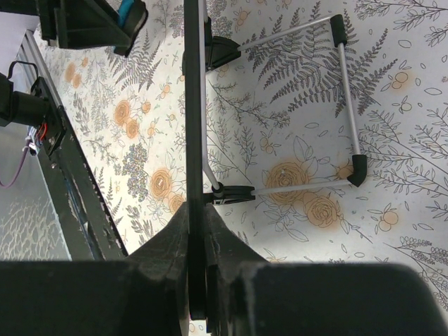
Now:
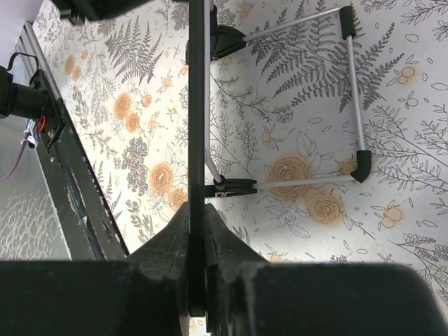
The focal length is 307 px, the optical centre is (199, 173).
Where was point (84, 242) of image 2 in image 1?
[85, 248]
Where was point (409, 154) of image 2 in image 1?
[404, 158]
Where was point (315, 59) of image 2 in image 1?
[311, 65]
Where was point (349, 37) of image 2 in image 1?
[341, 44]
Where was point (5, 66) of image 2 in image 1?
[6, 73]
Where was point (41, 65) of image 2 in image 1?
[42, 73]
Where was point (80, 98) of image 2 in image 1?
[80, 105]
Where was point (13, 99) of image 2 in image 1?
[14, 106]
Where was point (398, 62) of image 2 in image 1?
[392, 67]
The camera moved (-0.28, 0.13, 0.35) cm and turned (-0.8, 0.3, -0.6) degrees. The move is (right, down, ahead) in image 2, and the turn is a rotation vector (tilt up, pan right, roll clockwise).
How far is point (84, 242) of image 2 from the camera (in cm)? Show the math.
In image 1: (85, 248)
Lens distortion: small
With the camera's turn undone = (85, 248) rotated by (0.8, -0.3, 0.6) degrees = (83, 242)
Disparity in x = 83 − 84 = -1 px, too small to triangulate
Estimated depth ≈ 48.4 cm
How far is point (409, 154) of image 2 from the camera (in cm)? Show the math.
In image 1: (404, 158)
Lens distortion: small
With the camera's turn undone = (404, 158) rotated by (0.8, -0.3, 0.6) degrees = (402, 156)
Disparity in x = 402 − 409 = -7 px, too small to triangulate
Estimated depth ≈ 22.6 cm
